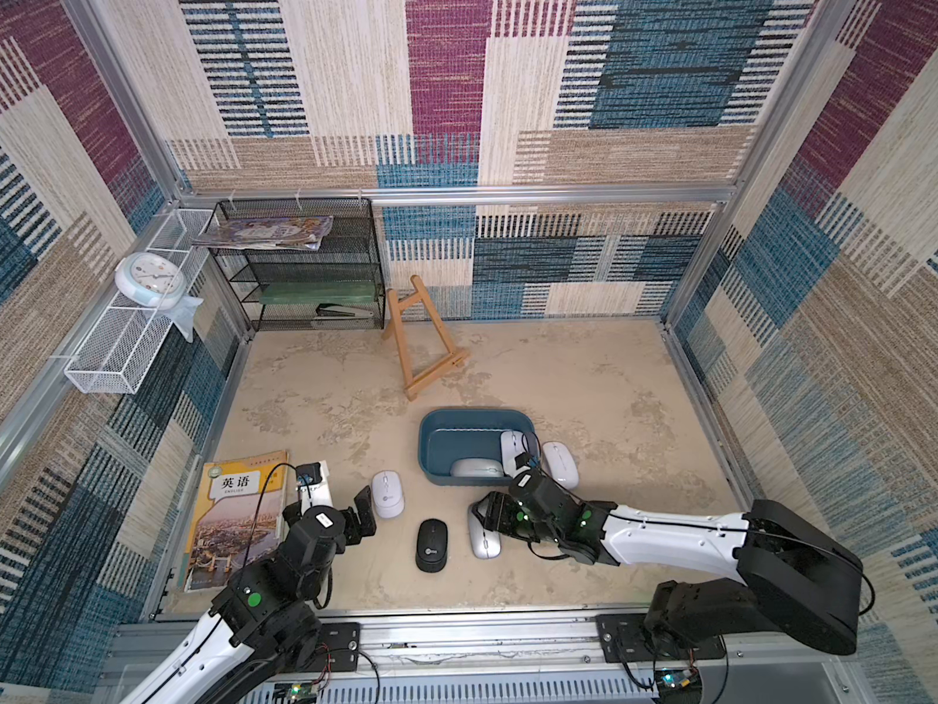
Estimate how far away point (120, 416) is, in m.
0.785
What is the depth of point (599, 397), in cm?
107.8
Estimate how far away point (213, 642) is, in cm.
50.6
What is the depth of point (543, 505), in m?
0.655
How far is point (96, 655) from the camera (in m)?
0.724
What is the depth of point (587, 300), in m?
1.224
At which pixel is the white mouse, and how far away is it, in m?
(386, 484), 0.909 m
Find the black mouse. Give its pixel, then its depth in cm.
(432, 533), 85.2 cm
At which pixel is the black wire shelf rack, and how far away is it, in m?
(338, 286), 1.123 m
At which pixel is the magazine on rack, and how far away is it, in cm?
(251, 232), 88.9 cm
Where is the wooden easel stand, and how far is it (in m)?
(413, 386), 1.031 m
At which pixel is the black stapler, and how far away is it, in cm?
(327, 310), 111.6 cm
